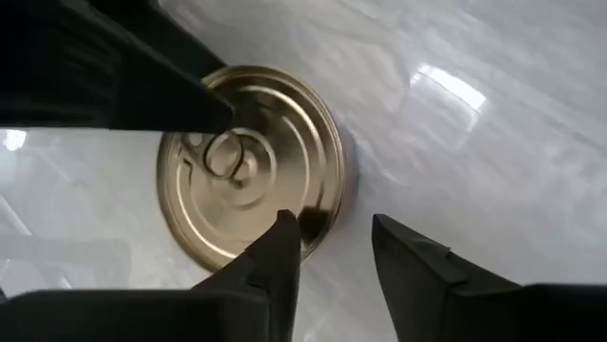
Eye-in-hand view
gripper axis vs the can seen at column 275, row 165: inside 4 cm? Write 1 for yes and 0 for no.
1
